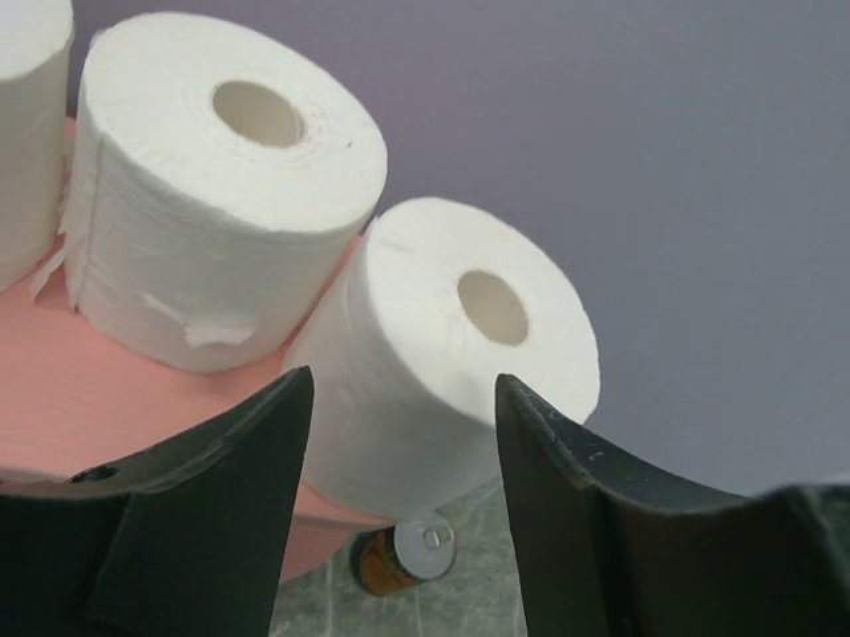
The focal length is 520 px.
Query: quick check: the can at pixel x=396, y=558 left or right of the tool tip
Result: left
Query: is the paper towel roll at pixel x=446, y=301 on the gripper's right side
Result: yes
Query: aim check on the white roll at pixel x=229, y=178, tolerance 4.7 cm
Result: no
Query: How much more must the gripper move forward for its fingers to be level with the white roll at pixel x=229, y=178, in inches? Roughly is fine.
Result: about 2 in
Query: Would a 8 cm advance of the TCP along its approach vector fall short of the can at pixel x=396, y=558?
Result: no
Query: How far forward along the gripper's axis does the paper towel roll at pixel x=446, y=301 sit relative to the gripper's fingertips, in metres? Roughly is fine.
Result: about 0.04 m
